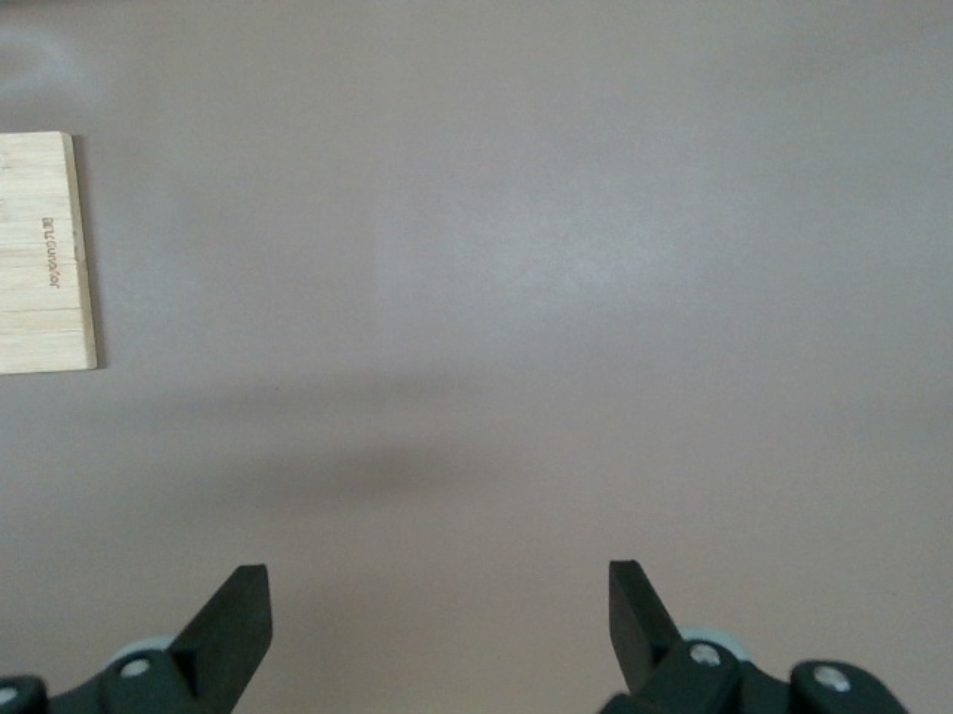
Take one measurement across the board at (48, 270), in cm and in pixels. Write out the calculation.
Physical size ~ 23.5 cm
Opposite edges: (48, 133), (48, 371)
Apparent size = 371 - 133 = 238 px
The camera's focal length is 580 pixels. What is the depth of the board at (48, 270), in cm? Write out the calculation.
Depth = focal length * physical size / apparent size = 580 * 23.5 / 238 = 57.3 cm
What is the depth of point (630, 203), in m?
0.581
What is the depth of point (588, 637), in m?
0.624
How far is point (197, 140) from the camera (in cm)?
57.4
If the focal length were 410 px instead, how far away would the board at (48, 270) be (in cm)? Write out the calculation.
Depth = focal length * physical size / apparent size = 410 * 23.5 / 238 = 40.5 cm
